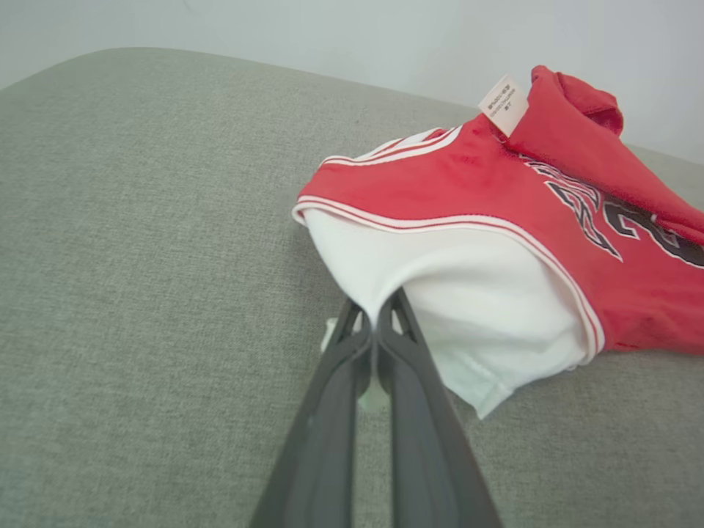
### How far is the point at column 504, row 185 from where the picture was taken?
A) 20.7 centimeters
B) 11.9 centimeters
A

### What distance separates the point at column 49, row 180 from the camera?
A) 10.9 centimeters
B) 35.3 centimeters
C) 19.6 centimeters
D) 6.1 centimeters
C

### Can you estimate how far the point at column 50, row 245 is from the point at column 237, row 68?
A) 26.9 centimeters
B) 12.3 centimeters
A

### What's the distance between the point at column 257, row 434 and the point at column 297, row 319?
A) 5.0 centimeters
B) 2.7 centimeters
A

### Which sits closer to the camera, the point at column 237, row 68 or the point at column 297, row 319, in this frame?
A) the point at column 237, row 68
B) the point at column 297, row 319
B

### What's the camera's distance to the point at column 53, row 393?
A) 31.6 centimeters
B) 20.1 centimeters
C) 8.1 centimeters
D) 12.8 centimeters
D

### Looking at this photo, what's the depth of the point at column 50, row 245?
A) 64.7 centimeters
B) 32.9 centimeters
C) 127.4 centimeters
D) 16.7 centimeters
D

